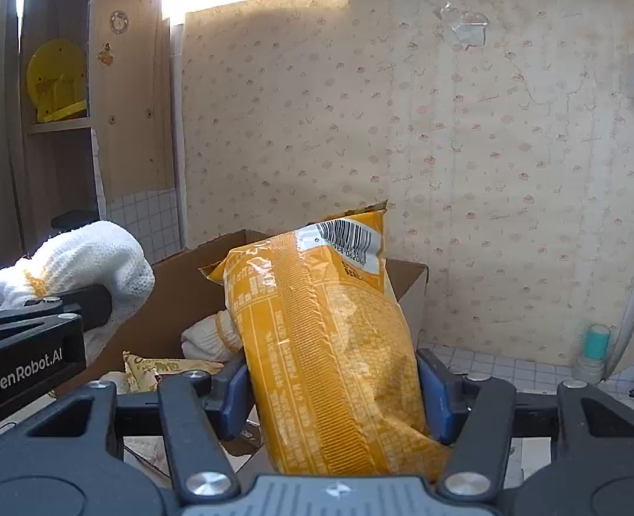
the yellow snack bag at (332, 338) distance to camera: 4.6 in.
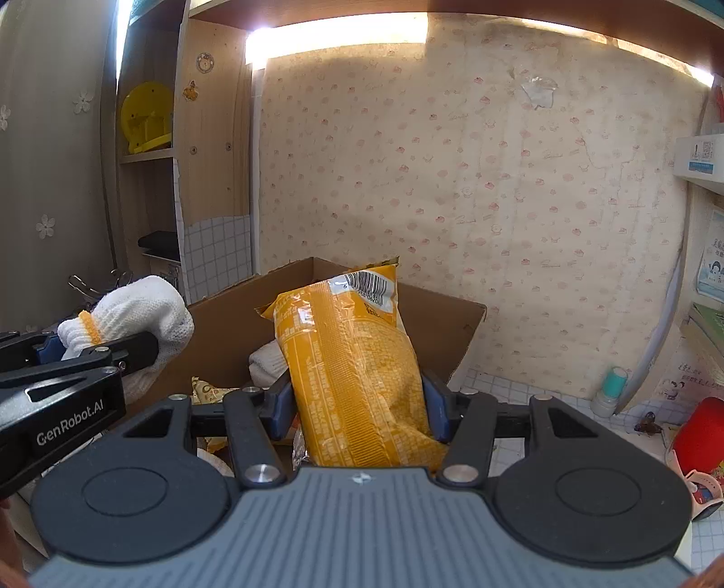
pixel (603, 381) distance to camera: 13.9 in.
